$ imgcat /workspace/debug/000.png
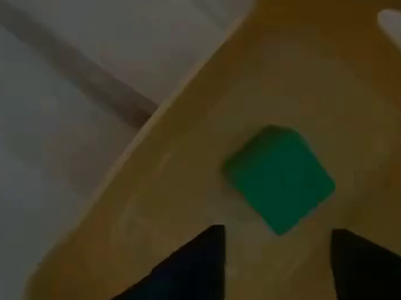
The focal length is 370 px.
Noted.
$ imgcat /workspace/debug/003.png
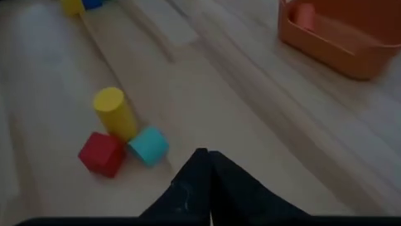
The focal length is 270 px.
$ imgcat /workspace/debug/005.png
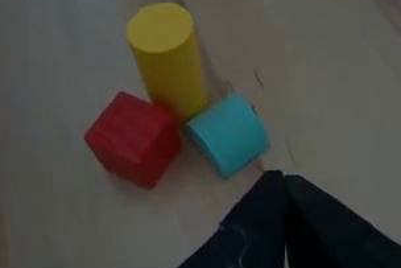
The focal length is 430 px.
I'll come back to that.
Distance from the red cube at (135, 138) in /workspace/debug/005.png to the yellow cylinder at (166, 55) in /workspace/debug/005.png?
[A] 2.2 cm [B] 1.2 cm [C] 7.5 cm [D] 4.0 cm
D

